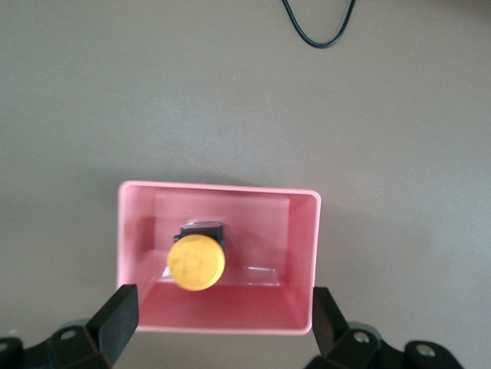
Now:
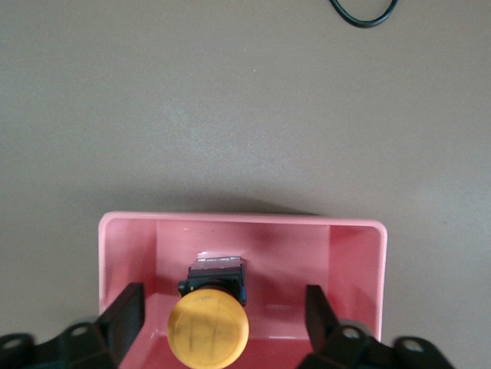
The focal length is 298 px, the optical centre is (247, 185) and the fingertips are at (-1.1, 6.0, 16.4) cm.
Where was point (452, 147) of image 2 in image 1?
[384, 142]
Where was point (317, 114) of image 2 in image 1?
[282, 114]
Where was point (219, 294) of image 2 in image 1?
[205, 237]
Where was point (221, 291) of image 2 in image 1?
[206, 237]
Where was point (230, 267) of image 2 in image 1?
[213, 227]
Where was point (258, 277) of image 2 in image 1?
[234, 238]
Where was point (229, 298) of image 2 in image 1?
[211, 240]
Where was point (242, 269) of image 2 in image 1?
[221, 229]
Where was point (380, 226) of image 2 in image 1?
[316, 194]
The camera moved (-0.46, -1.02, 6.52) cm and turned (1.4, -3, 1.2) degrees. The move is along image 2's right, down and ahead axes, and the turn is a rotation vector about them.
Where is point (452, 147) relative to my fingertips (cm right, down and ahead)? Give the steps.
In image 1: (384, 142)
Lens distortion: small
Without the rotation = (384, 142) rotated by (-1.4, 3, -1.2) degrees = (402, 145)
Parallax in x = 402 − 452 = -50 px
Pixels from centre = 402 − 247 = 155 px
Depth = (focal length × move right − pixels from centre × move ahead) ÷ parallax = (298 × (-0.46) − 155 × 6.52) ÷ (-50) = (-137.08 − 1010.6) ÷ (-50) = -1147.68 ÷ (-50) = 23.0 cm
Right of the camera ≈ 16.0 cm
Down from the camera ≈ -3.0 cm
From the fingertips = (right, down, depth) − fingertips = (16.0, -3.0, 23.0) − (-1.1, 6.0, 16.4) = (17.1, -9.0, 6.6) cm
If I closed now, would that point be between the fingertips? no
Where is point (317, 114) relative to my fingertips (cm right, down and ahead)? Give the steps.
In image 1: (282, 114)
Lens distortion: small
Without the rotation = (282, 114) rotated by (-1.4, 3, -1.2) degrees = (296, 120)
Parallax in x = 296 − 317 = -21 px
Pixels from centre = 296 − 247 = 49 px
Depth = (focal length × move right − pixels from centre × move ahead) ÷ parallax = (298 × (-0.46) − 49 × 6.52) ÷ (-21) = (-137.08 − 319.48) ÷ (-21) = -456.56 ÷ (-21) = 21.7 cm
Right of the camera = (x − centre x) × depth ÷ focal length = (317 − 247) × 21.7 ÷ 298 = 5.1 cm
Down from the camera = (y − centre y) × depth ÷ focal length = (114 − 185) × 21.7 ÷ 298 = -5.2 cm
From the fingertips = (right, down, depth) − fingertips = (5.1, -5.2, 21.7) − (-1.1, 6.0, 16.4) = (6.2, -11.2, 5.3) cm
If I closed now, would that point be between the fingertips? no
